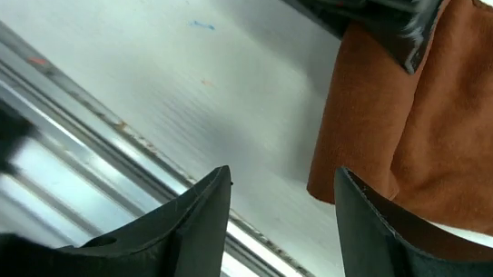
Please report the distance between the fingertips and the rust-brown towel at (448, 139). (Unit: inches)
Around 5.5 in
